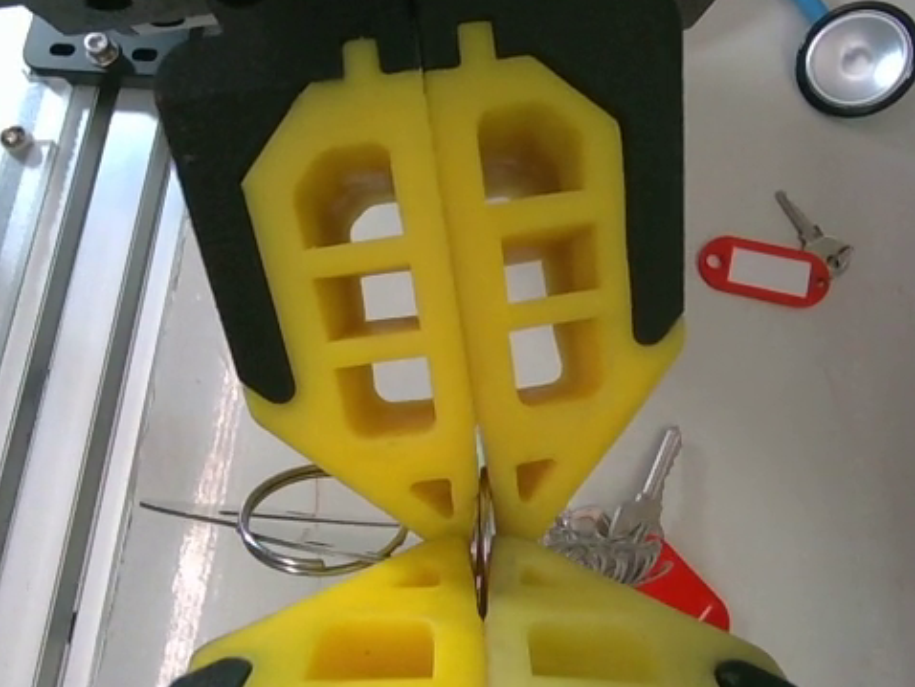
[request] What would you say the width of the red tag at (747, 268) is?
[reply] 0.022 m
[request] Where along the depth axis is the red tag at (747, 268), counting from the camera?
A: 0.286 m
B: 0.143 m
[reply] A
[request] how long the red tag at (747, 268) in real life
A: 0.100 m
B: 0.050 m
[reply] B
